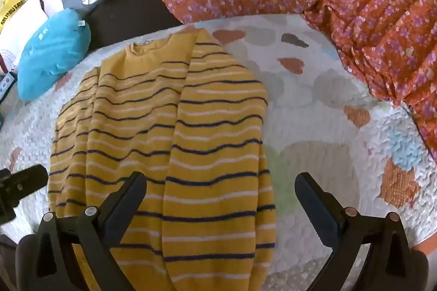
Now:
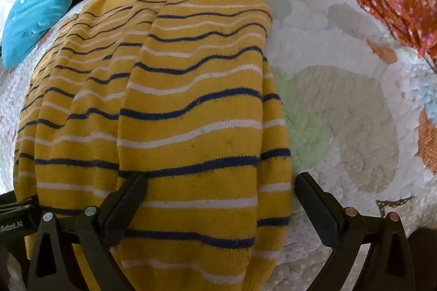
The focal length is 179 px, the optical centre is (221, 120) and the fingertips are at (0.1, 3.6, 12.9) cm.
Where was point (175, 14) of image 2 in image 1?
[195, 99]
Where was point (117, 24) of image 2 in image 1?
[143, 96]
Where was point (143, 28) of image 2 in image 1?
[171, 111]
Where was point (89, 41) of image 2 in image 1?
[118, 108]
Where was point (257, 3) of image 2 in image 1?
[257, 88]
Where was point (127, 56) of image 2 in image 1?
[162, 136]
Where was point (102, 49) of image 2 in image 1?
[134, 120]
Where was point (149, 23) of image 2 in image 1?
[175, 106]
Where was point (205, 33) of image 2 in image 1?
[219, 121]
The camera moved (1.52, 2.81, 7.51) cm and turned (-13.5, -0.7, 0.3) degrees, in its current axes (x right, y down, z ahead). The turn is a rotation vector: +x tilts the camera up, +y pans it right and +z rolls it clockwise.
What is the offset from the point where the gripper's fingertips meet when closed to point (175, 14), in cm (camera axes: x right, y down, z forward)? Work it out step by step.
In image 1: (195, 99)
Lens distortion: too large to triangulate
Depth ≈ 17.1 cm
Right of the camera ≈ -5.2 cm
Down from the camera ≈ -12.0 cm
Offset = (right, down, depth) − fingertips = (-5.2, -12.0, 17.1) − (0.1, 3.6, 12.9) = (-5.3, -15.6, 4.2) cm
Would closing now pinch that exact spot? no
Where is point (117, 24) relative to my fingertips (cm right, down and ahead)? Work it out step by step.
In image 1: (143, 96)
Lens distortion: too large to triangulate
Depth ≈ 18.9 cm
Right of the camera ≈ -14.3 cm
Down from the camera ≈ -13.1 cm
Offset = (right, down, depth) − fingertips = (-14.3, -13.1, 18.9) − (0.1, 3.6, 12.9) = (-14.4, -16.7, 6.0) cm
Would closing now pinch that exact spot? no
